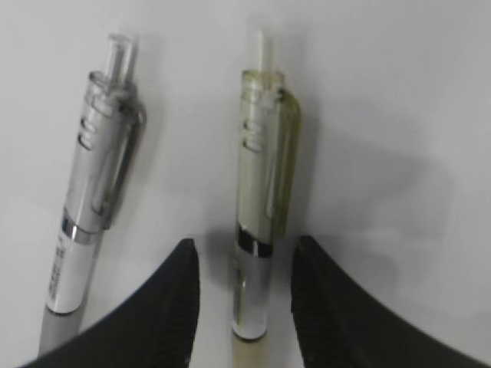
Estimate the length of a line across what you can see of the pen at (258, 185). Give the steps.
True size: about 1.5 cm
Endpoints: (238, 184), (291, 187)
Size in pixels = sqrt((291 - 238)^2 + (187 - 184)^2) = 53 px
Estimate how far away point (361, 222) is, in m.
0.112
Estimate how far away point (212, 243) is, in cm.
12.2
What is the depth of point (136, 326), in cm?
7.2
